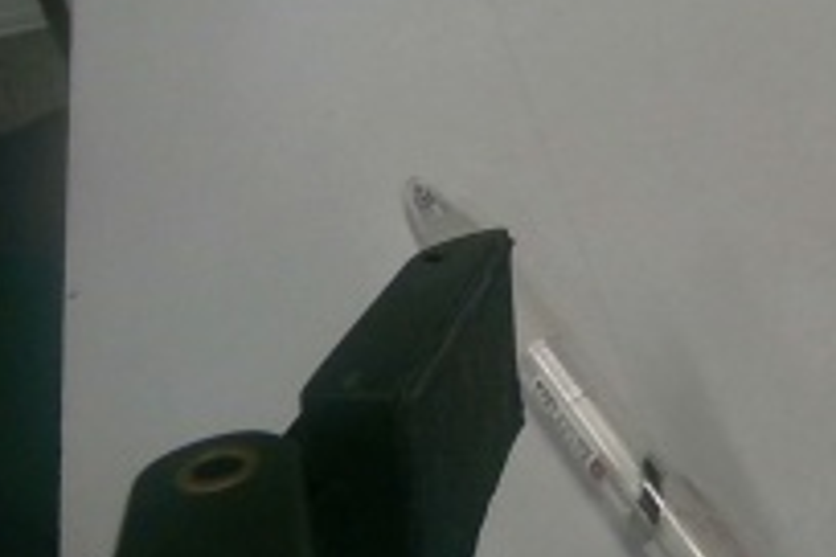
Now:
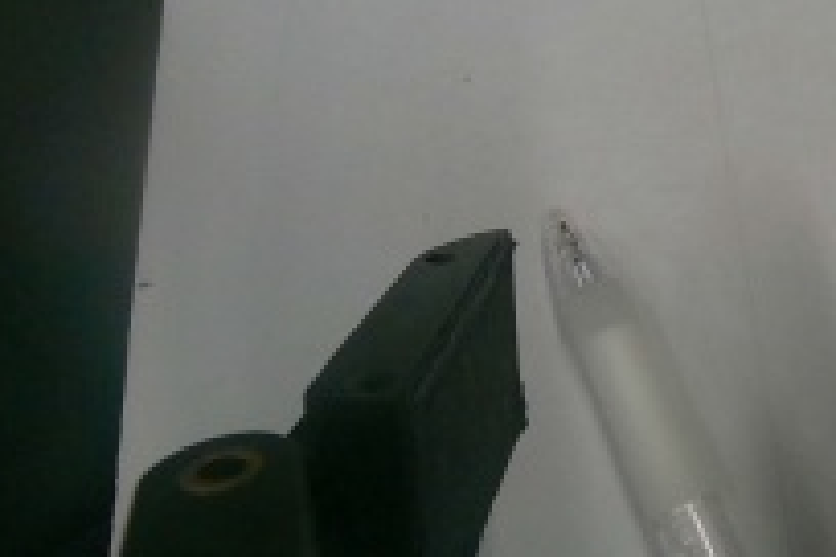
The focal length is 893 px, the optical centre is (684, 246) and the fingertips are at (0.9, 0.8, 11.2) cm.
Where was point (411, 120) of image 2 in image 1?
[291, 152]
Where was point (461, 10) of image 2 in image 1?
[321, 73]
